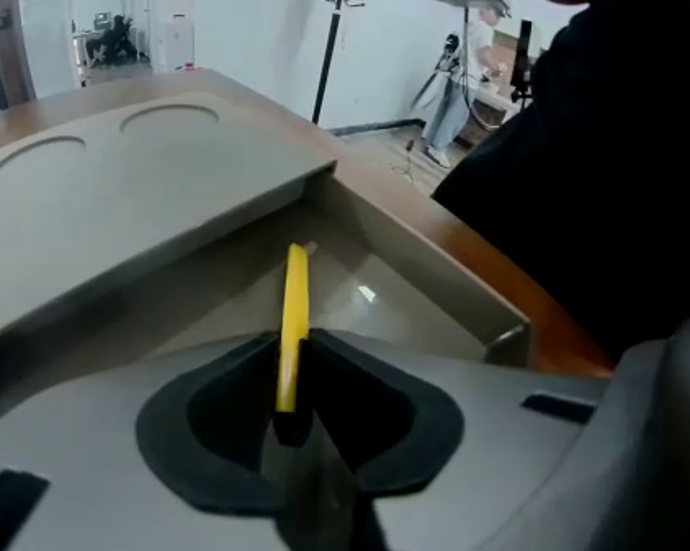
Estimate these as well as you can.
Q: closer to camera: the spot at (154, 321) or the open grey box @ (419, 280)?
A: spot at (154, 321)
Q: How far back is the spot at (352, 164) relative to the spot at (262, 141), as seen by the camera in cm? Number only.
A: 10.5
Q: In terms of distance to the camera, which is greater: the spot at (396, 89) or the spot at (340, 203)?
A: spot at (396, 89)
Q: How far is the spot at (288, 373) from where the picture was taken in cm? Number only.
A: 11.2
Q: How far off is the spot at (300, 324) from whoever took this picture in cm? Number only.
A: 12.4
